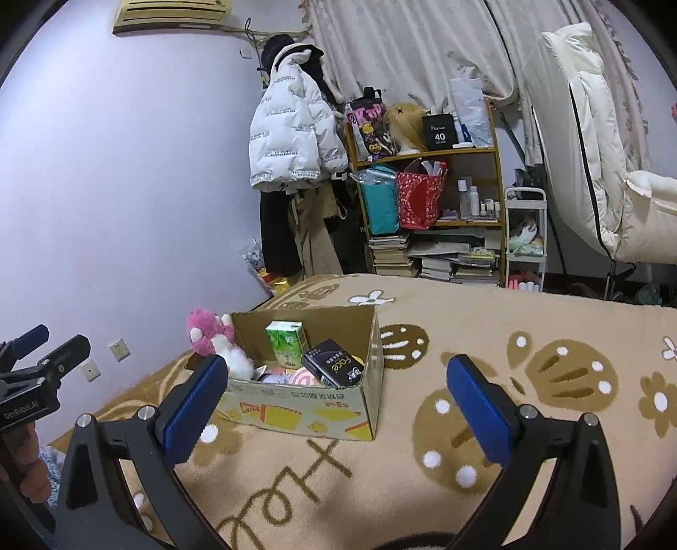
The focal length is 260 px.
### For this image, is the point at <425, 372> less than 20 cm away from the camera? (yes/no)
No

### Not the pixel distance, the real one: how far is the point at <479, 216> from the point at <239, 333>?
Roughly 111.2 cm.

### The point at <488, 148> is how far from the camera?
I'd estimate 84.4 cm.

